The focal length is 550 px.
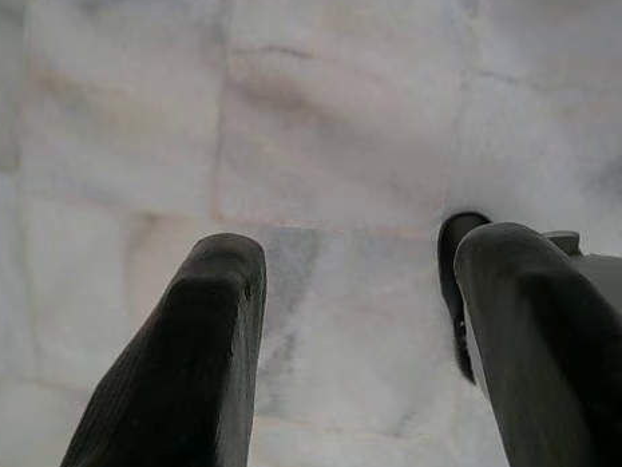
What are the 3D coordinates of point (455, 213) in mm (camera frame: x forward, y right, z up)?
(601, 161, 22)

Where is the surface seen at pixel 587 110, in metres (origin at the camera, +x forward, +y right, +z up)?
(0.561, 0.294, 0.130)

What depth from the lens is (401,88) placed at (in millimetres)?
597

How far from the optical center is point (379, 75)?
1.970 ft

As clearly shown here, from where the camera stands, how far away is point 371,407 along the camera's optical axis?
657 mm

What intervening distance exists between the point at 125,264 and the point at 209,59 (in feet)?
0.91

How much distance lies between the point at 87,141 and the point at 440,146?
435 millimetres

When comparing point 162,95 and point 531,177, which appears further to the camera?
point 162,95

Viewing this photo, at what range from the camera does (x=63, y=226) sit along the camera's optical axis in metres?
0.71

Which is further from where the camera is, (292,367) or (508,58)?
(292,367)

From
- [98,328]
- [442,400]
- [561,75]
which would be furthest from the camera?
[98,328]

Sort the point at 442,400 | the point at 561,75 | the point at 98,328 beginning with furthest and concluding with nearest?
the point at 98,328
the point at 442,400
the point at 561,75

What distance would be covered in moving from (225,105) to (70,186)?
234mm

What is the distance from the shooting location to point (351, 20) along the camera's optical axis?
59.9cm

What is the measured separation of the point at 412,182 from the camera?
60.6cm

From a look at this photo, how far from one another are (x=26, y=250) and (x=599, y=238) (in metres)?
0.71

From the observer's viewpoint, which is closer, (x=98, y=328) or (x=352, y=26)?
(x=352, y=26)

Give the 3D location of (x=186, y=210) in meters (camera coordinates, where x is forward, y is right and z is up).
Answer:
(0.670, -0.152, 0.028)

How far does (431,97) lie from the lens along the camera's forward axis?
0.59 metres

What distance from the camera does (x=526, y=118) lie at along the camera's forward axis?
0.57 metres

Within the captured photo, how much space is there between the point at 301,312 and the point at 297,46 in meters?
0.31

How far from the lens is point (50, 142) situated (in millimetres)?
701

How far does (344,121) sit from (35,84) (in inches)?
15.98
